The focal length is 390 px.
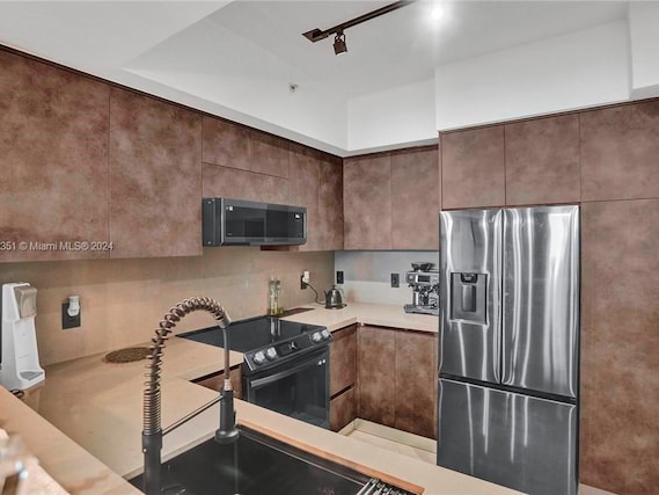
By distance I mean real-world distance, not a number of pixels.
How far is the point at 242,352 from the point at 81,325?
2.69 feet

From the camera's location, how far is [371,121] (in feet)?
10.1

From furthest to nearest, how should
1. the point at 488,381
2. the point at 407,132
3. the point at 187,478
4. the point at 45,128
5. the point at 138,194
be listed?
the point at 407,132 → the point at 488,381 → the point at 138,194 → the point at 45,128 → the point at 187,478

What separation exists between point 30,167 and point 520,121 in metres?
2.50

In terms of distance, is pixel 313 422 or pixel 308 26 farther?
pixel 313 422

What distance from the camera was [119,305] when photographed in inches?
85.3

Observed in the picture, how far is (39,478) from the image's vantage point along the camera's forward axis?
0.78 metres

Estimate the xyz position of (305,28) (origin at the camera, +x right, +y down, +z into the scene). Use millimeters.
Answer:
(-128, -1164, 2074)

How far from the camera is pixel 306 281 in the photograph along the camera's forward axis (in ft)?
11.5

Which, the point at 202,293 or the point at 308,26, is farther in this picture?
the point at 202,293

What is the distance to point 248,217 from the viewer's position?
2.39 m

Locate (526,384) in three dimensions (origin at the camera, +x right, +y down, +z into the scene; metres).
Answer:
(1.10, 0.76, 2.15)

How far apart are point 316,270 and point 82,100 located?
2327 millimetres

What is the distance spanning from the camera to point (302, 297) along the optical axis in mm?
3486

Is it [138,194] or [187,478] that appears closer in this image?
[187,478]

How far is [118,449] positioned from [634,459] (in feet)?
8.09

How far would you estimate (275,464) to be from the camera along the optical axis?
1.07 metres

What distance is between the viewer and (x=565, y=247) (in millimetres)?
2061

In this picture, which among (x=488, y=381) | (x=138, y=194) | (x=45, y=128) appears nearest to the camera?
(x=45, y=128)

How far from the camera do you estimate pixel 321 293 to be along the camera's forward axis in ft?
12.1

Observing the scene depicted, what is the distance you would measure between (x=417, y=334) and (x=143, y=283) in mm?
1816

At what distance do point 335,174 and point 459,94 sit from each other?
4.02 ft

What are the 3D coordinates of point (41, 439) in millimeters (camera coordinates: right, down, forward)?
(-768, 513, 1050)
